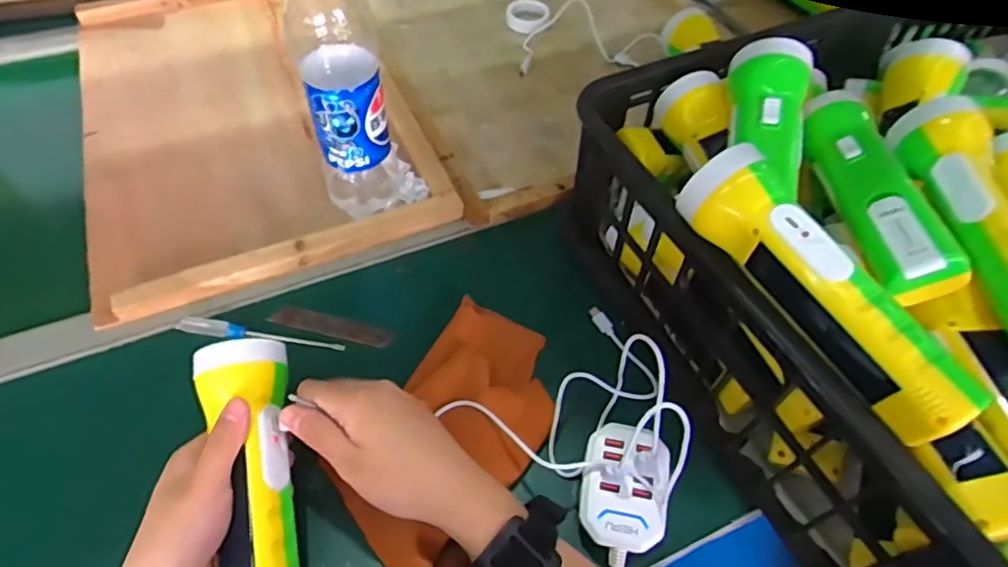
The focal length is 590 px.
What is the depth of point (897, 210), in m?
0.354
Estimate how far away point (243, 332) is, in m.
0.451
